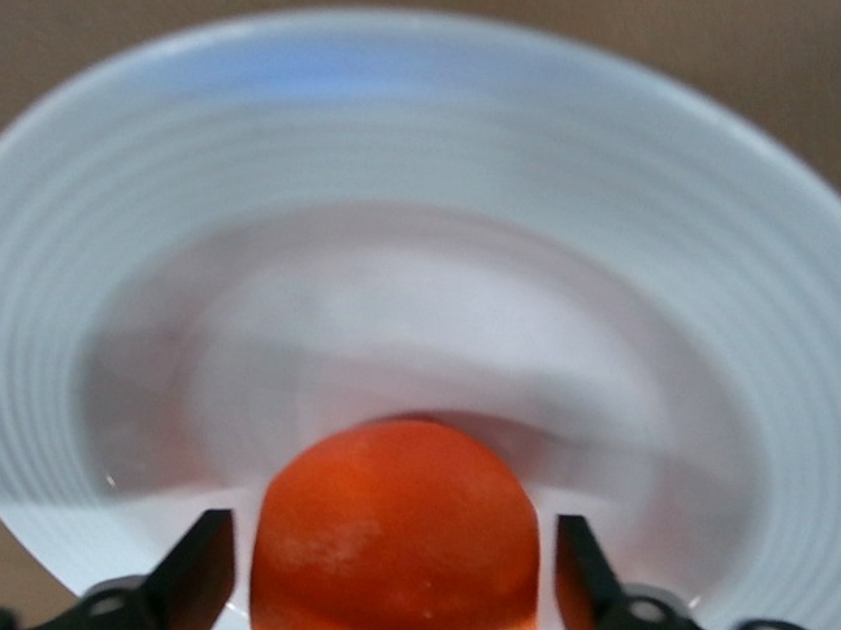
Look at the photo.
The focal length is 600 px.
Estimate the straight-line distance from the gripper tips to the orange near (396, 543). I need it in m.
0.041 meters
